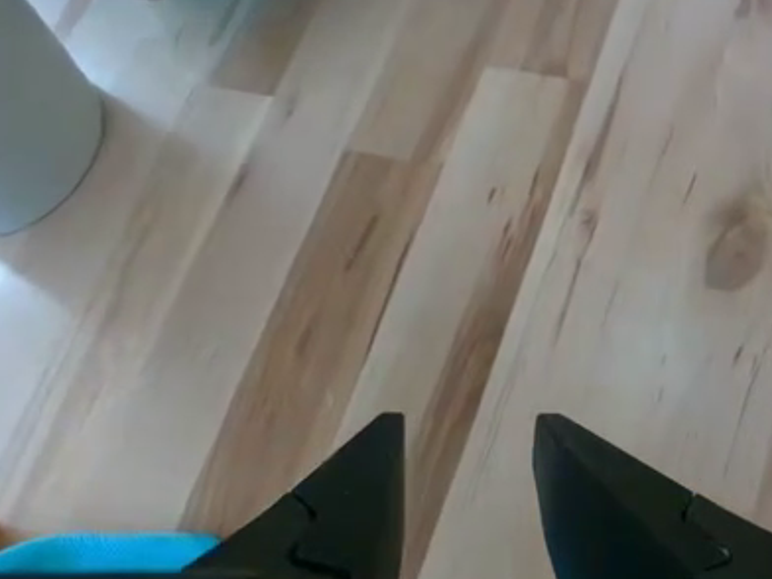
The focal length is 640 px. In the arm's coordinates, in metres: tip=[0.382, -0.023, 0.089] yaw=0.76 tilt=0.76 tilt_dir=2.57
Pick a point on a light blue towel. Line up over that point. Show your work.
Light blue towel: pixel (69, 554)
Spot straight below the gripper: (527, 511)
Error right in the image ~ -0.152 m
Error up in the image ~ -0.012 m
Image right, in the arm's axes = (cos(yaw), sin(yaw)) = (cos(0.76), sin(0.76)) = (0.725, 0.689)
Image up, in the arm's axes = (-sin(yaw), cos(yaw)) = (-0.689, 0.725)
Move = error right * image right + error up * image up = -0.152 * (0.725, 0.689) + (-0.012) * (-0.689, 0.725) = (-0.102, -0.113) m
Target = tip + move = (0.382, -0.023) + (-0.102, -0.113) = (0.280, -0.136) m
Distance to move = sqrt((-0.102)**2 + (-0.113)**2) = 0.152 m
Lined up already (within 0.02 m)? 0.152 >= 0.02, so no
